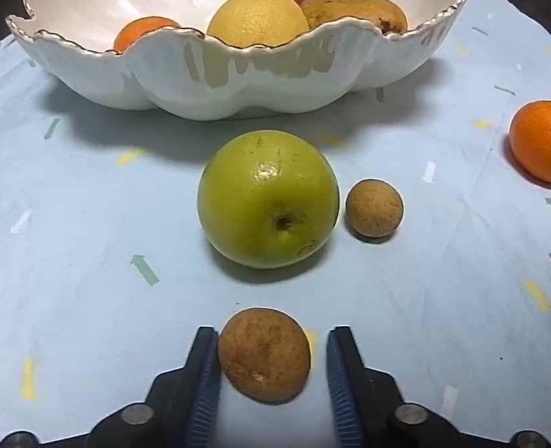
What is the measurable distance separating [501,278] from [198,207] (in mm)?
117

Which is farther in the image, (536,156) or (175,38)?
(536,156)

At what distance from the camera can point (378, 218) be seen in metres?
0.147

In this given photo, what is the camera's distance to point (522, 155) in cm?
17.7

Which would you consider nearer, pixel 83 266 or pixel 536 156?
pixel 83 266

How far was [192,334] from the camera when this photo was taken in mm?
129

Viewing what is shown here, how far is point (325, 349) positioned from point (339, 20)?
11.1 cm

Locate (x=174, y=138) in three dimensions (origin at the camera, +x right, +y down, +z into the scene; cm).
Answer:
(-5.0, -4.3, 19.5)

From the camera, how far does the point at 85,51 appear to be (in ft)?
0.461

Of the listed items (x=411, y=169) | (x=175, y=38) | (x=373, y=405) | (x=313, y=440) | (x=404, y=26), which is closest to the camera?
(x=373, y=405)

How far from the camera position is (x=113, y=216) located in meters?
0.162

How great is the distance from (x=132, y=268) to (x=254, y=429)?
0.075 metres

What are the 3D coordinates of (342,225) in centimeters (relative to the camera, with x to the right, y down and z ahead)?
(2.7, 0.1, 16.0)

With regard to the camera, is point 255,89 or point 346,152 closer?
point 255,89

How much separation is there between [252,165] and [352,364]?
0.212 ft

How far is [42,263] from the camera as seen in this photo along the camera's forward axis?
14.5 centimetres

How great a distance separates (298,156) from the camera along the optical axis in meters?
0.127

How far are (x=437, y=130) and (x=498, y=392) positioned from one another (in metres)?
0.141

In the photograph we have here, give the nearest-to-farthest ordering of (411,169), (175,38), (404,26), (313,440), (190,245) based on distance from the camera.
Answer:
(313,440)
(175,38)
(190,245)
(411,169)
(404,26)

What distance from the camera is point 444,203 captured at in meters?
0.169

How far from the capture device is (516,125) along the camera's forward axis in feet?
0.583

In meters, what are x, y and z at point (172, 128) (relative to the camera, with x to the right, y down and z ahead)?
(-0.053, -0.049, 0.201)
